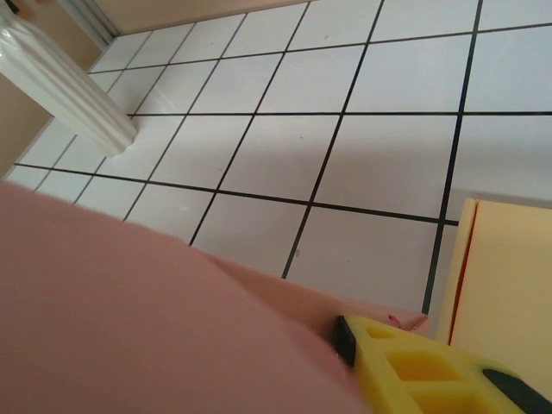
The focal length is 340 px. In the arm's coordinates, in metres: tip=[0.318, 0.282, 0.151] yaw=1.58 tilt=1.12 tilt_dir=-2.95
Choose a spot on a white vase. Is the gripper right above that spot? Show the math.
White vase: pixel (33, 62)
Going straight down, the gripper lands at: (371, 396)
Offset right in the picture ~ -0.248 m
Offset up in the picture ~ 0.282 m
Picture right, in the arm's axes = (cos(yaw), sin(yaw)) = (cos(1.58), sin(1.58)) = (-0.009, 1.000)
Picture up, in the arm's axes = (-sin(yaw), cos(yaw)) = (-1.000, -0.009)
Move = offset right * picture right + offset up * picture up = -0.248 * (-0.009, 1.000) + 0.282 * (-1.000, -0.009) = (-0.280, -0.251) m
Target = tip + move = (0.318, 0.282) + (-0.280, -0.251) = (0.038, 0.031) m
Length of the move = sqrt((-0.280)**2 + (-0.251)**2) = 0.376 m
Lined up (within 0.02 m)? 0.376 >= 0.02, so no
